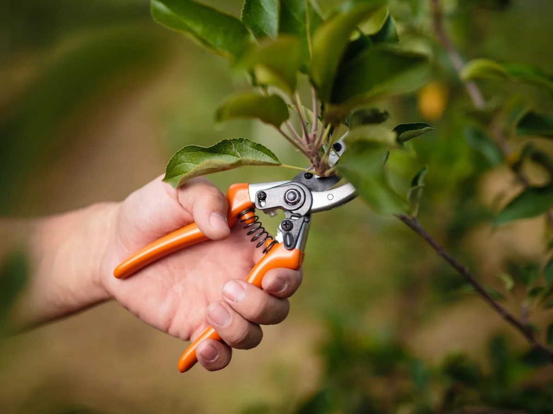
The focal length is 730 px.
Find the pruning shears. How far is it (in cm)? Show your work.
Location: (243, 211)
Edge pixels: (118, 278), (339, 178)
Apparent size = sqrt((339 - 118)**2 + (278 - 178)**2) = 243 px
Physical size ~ 16.8 cm
Distance from the camera = focal length * physical size / apparent size = 730 * 16.8 / 243 = 50.5 cm
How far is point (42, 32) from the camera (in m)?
0.410
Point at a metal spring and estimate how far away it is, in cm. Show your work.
Location: (256, 229)
Edge pixels: (243, 210), (270, 249)
Apparent size = sqrt((270 - 243)**2 + (249 - 210)**2) = 47 px
Physical size ~ 3.4 cm
Distance from the camera = focal length * physical size / apparent size = 730 * 3.4 / 47 = 52.8 cm
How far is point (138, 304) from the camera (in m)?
0.597
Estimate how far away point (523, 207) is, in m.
0.494
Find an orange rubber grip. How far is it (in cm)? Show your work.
Location: (183, 235)
Edge pixels: (115, 276), (248, 195)
Apparent size = sqrt((248 - 115)**2 + (276 - 195)**2) = 156 px
Physical size ~ 11.4 cm
Distance from the camera = focal length * physical size / apparent size = 730 * 11.4 / 156 = 53.3 cm
